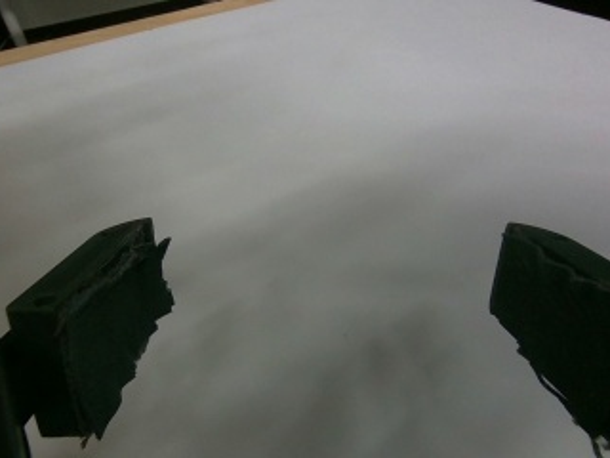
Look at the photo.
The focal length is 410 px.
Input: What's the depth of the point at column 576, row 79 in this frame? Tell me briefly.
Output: The depth is 36.2 centimeters.
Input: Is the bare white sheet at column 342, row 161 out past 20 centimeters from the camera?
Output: yes
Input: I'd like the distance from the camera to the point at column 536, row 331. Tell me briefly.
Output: Around 8.3 centimeters.
